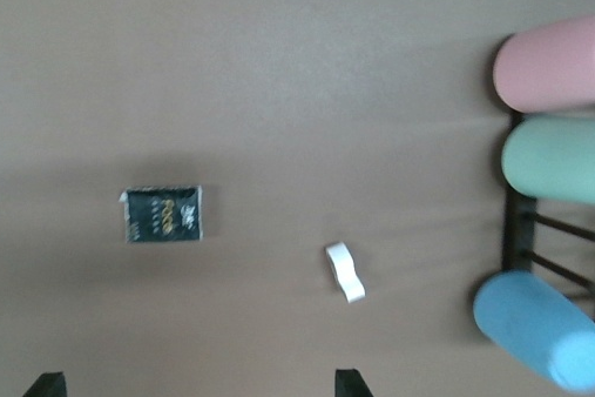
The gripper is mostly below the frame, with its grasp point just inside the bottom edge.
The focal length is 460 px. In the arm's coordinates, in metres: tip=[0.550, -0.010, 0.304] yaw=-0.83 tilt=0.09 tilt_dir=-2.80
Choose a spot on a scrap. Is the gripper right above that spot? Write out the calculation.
Scrap: pixel (346, 273)
Going straight down, the gripper lands at: (228, 212)
Offset right in the picture ≈ 0.119 m
Offset up in the picture ≈ -0.058 m
Picture right, in the arm's axes = (cos(yaw), sin(yaw)) = (cos(-0.83), sin(-0.83)) = (0.675, -0.738)
Picture up, in the arm's axes = (-sin(yaw), cos(yaw)) = (0.738, 0.675)
Move = offset right * picture right + offset up * picture up = 0.119 * (0.675, -0.738) + (-0.058) * (0.738, 0.675) = (0.038, -0.127) m
New position = tip + move = (0.550, -0.010) + (0.038, -0.127) = (0.588, -0.137) m
Length of the move = sqrt(0.038^2 + (-0.127)^2) = 0.133 m
Lined up (within 0.02 m)? 0.133 >= 0.02, so no
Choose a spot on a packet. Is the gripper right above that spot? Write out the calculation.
Packet: pixel (162, 216)
Going straight down, the gripper lands at: (228, 212)
Offset right in the picture ≈ -0.063 m
Offset up in the picture ≈ 0.002 m
Picture right, in the arm's axes = (cos(yaw), sin(yaw)) = (cos(-0.83), sin(-0.83)) = (0.675, -0.738)
Picture up, in the arm's axes = (-sin(yaw), cos(yaw)) = (0.738, 0.675)
Move = offset right * picture right + offset up * picture up = -0.063 * (0.675, -0.738) + 0.002 * (0.738, 0.675) = (-0.041, 0.048) m
New position = tip + move = (0.550, -0.010) + (-0.041, 0.048) = (0.509, 0.038) m
Length of the move = sqrt((-0.041)^2 + 0.048^2) = 0.063 m
Lined up (within 0.02 m)? 0.063 >= 0.02, so no
